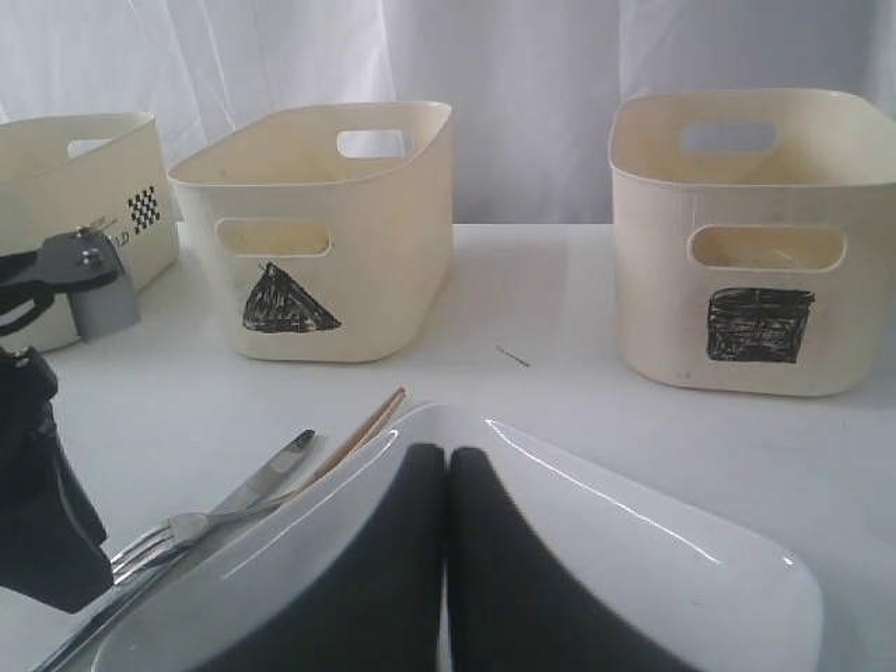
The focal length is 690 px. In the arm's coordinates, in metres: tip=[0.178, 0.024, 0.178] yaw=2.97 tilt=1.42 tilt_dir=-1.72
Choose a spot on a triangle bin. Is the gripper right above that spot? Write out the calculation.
Triangle bin: pixel (329, 231)
Where the gripper would land: below the image
Gap right in the image ≈ -0.083 m
Gap up in the image ≈ 0.335 m
Image right, in the arm's axes = (cos(yaw), sin(yaw)) = (cos(2.97), sin(2.97)) = (-0.985, 0.171)
Image up, in the arm's axes = (-sin(yaw), cos(yaw)) = (-0.171, -0.985)
Move = gap right × image right + gap up × image up = -0.083 × (-0.985, 0.171) + 0.335 × (-0.171, -0.985) = (0.024, -0.344) m
Target = tip + move = (0.178, 0.024) + (0.024, -0.344) = (0.202, -0.320) m
Distance to move = √(0.024² + (-0.344)²) = 0.345 m
Lined up (within 0.02 m)? 0.345 ≥ 0.02, so no
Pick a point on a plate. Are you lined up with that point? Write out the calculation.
Plate: pixel (658, 562)
Where the gripper would land: below the image
Gap right in the image ≈ 0.080 m
Gap up in the image ≈ 0.142 m
Image right, in the arm's axes = (cos(yaw), sin(yaw)) = (cos(2.97), sin(2.97)) = (-0.985, 0.171)
Image up, in the arm's axes = (-sin(yaw), cos(yaw)) = (-0.171, -0.985)
Move = gap right × image right + gap up × image up = 0.080 × (-0.985, 0.171) + 0.142 × (-0.171, -0.985) = (-0.103, -0.126) m
Target = tip + move = (0.178, 0.024) + (-0.103, -0.126) = (0.075, -0.102) m
Distance to move = √((-0.103)² + (-0.126)²) = 0.163 m
Lined up (within 0.02 m)? 0.163 ≥ 0.02, so no
